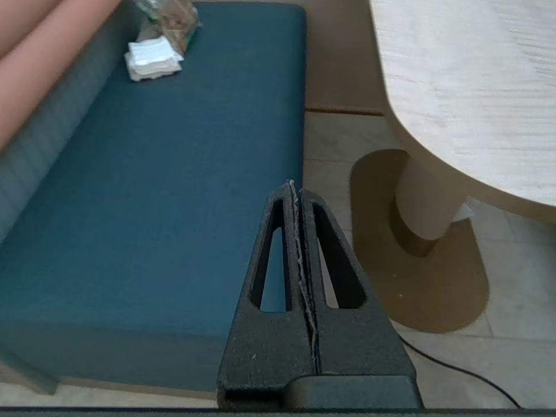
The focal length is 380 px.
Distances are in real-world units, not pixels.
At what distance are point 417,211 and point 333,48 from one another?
0.84 meters

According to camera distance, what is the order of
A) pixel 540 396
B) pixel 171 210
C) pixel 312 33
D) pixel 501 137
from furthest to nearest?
pixel 312 33, pixel 540 396, pixel 171 210, pixel 501 137

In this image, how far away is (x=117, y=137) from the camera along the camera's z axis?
839 millimetres

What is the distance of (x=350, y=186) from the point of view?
1.38m

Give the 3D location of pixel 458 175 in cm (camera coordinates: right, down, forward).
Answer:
(16.8, -3.1, 35.6)

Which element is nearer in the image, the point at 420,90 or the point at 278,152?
the point at 420,90

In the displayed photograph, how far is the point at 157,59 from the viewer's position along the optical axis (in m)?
1.00

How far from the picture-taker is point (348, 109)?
1.74 meters

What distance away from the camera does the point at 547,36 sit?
0.55 m

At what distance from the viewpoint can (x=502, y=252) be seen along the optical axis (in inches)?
48.19

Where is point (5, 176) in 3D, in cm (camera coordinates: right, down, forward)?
(-49.4, -5.7, 65.2)

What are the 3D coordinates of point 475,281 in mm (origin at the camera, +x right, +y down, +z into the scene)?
(575, 214, 1114)

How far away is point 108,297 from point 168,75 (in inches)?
26.26

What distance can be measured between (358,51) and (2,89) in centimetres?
130.1

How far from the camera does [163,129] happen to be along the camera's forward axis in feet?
2.82

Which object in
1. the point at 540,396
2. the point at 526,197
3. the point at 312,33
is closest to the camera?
the point at 526,197

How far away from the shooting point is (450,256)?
116.6cm

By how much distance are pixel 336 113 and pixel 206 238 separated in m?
1.20

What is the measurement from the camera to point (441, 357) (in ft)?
3.28

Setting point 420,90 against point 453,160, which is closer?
point 453,160

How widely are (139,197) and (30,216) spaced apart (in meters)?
0.21

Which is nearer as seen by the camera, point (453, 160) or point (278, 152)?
point (453, 160)

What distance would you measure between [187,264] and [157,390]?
389 millimetres
